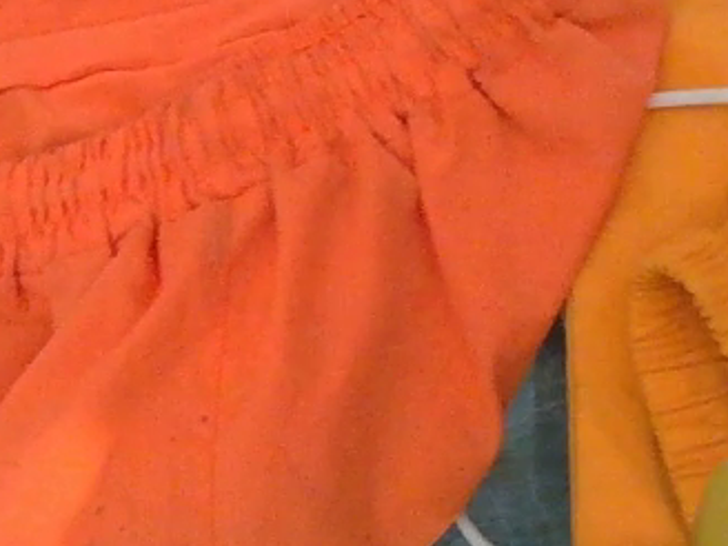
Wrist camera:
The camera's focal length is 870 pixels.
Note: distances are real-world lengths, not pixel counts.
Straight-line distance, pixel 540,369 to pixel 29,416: 17.1 cm.
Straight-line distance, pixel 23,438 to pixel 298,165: 11.7 cm.
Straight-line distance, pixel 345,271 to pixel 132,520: 9.4 cm.
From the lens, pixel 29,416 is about 25.2 cm away.
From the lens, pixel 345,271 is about 26.6 cm away.
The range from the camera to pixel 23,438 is 25.0 cm.
